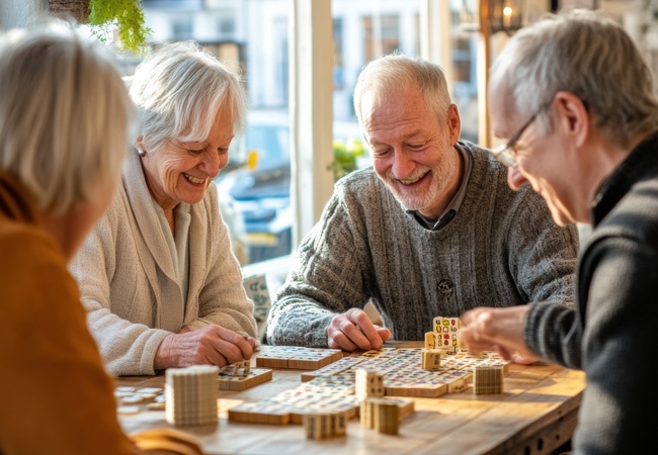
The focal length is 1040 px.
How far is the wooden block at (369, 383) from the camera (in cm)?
235.7
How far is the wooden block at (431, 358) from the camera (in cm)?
265.2
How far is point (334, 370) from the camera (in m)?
2.688
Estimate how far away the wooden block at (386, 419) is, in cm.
211.3
